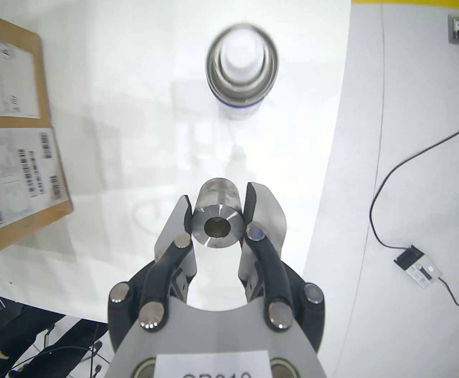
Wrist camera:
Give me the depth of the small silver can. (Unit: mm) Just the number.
99
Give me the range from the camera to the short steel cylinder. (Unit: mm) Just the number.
112
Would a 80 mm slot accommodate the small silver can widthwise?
yes
